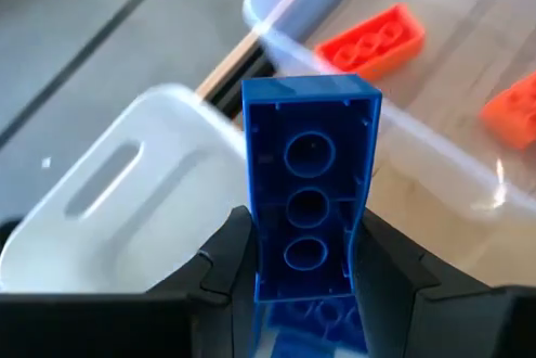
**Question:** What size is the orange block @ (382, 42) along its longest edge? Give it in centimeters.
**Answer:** 6.0

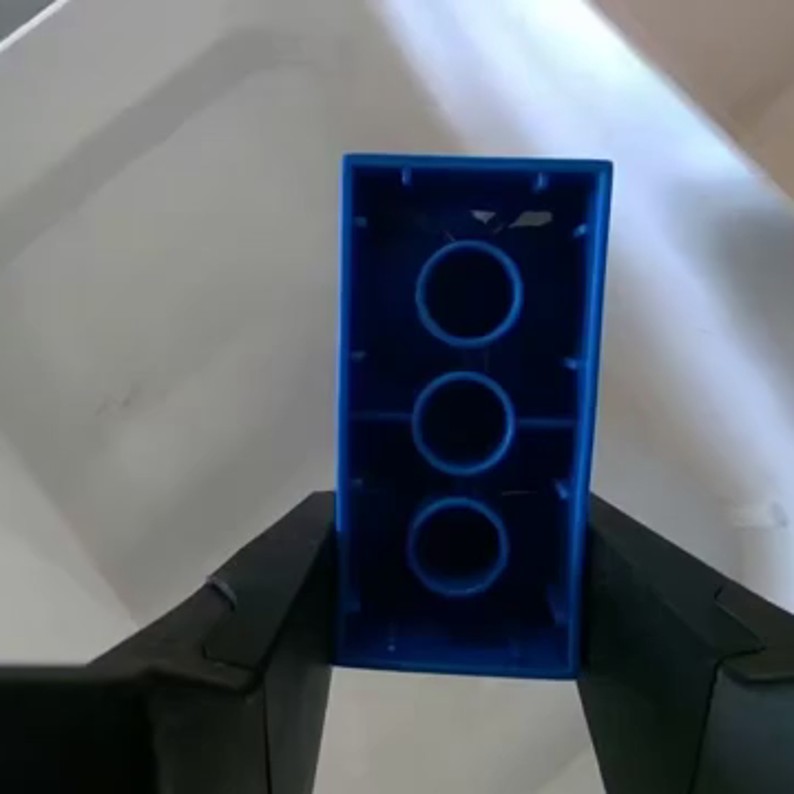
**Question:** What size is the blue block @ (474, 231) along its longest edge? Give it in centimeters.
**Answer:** 6.2

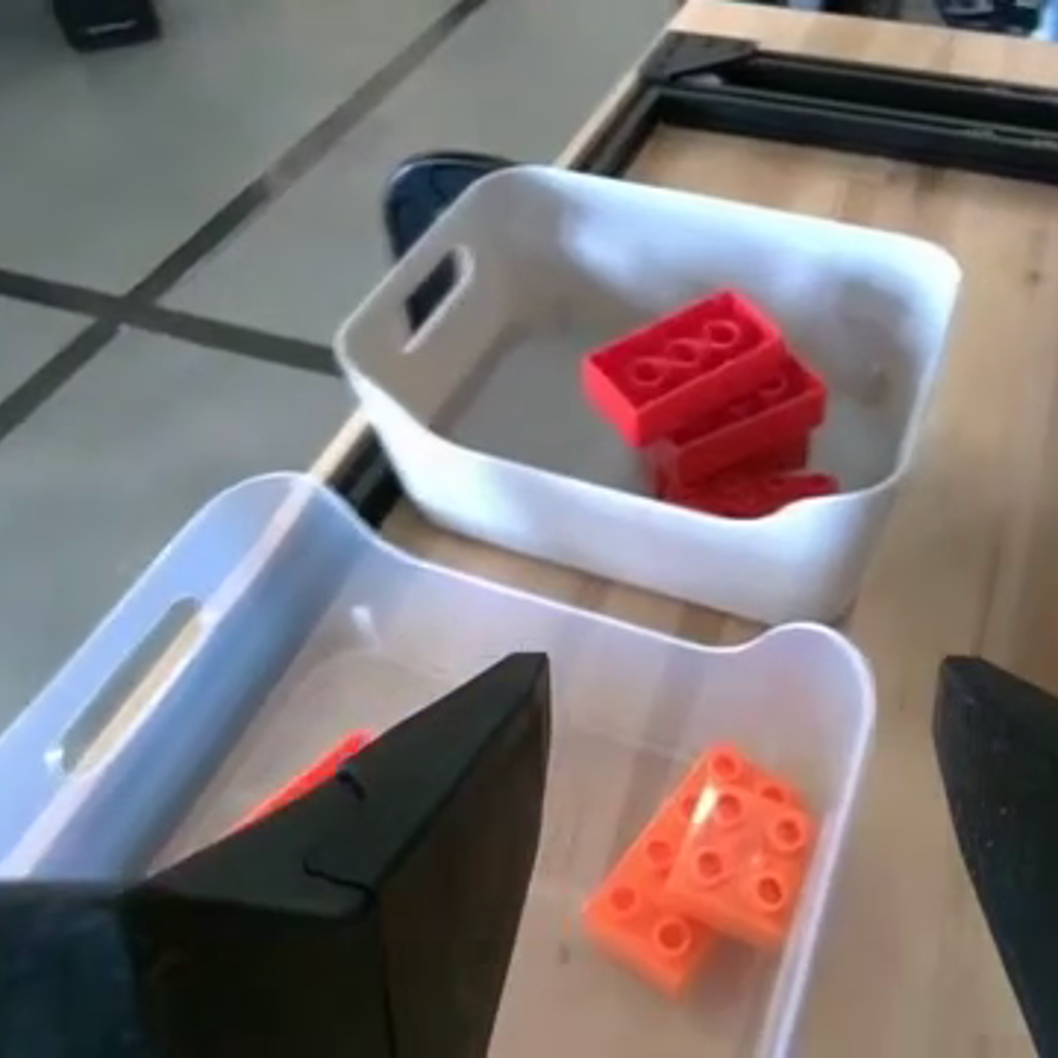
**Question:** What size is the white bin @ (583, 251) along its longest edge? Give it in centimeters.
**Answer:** 21.7

